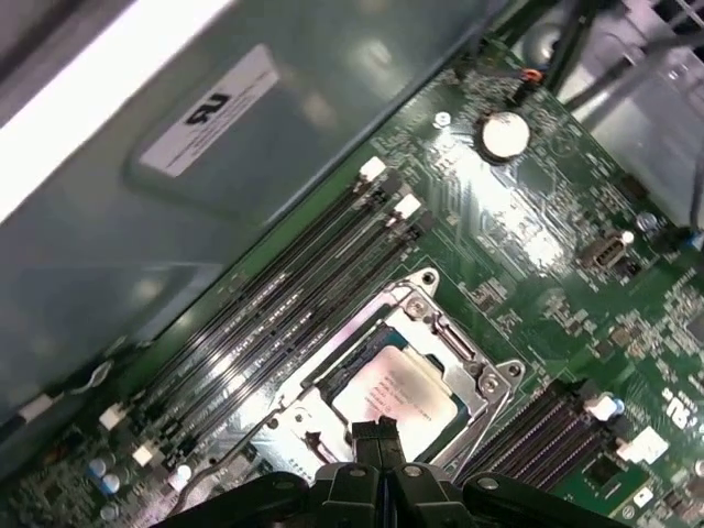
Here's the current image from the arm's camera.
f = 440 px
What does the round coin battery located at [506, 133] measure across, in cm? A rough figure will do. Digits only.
2
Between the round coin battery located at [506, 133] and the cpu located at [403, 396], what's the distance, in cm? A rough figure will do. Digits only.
12
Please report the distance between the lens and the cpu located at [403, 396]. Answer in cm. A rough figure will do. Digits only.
18
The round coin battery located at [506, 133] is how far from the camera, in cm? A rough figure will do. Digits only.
19
